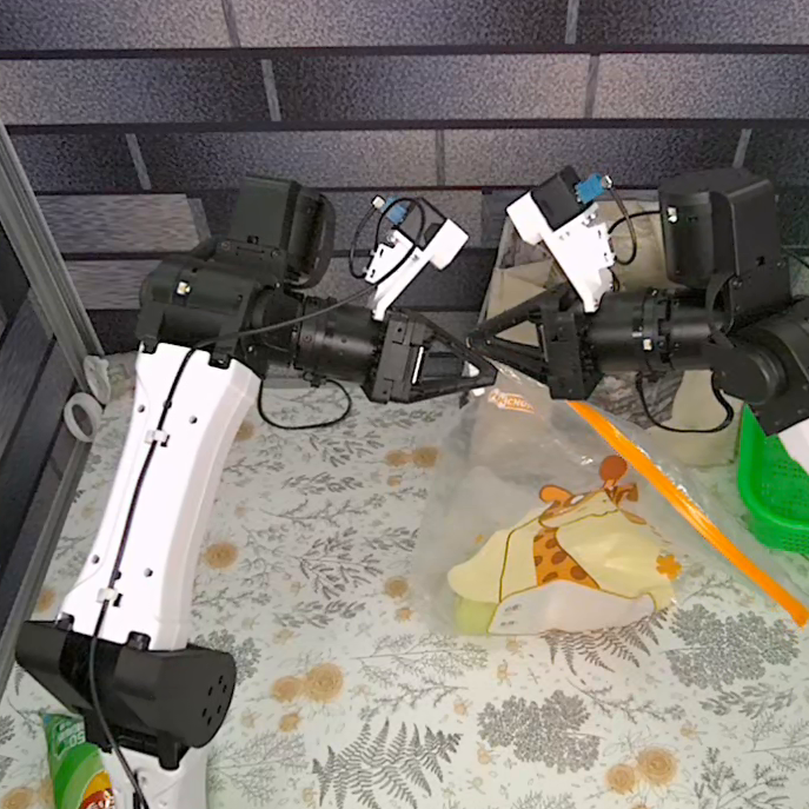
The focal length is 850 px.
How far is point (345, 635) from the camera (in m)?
0.99
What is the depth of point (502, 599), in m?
0.89
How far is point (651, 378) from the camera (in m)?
0.61
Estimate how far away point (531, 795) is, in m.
0.87
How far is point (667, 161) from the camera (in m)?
1.02
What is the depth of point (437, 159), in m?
1.01
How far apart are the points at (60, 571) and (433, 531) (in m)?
0.52
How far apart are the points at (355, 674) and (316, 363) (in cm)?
45.7
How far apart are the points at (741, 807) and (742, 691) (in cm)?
12.5
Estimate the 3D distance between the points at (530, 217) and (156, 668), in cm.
36.6
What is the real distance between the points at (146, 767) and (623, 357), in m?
0.42
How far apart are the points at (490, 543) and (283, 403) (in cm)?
50.8
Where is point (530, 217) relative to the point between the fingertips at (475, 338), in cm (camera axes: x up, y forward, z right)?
6.9, -8.4, 3.6
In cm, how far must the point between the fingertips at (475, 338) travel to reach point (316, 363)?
12.4
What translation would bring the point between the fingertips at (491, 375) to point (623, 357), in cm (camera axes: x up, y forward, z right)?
0.3, -9.0, 8.7
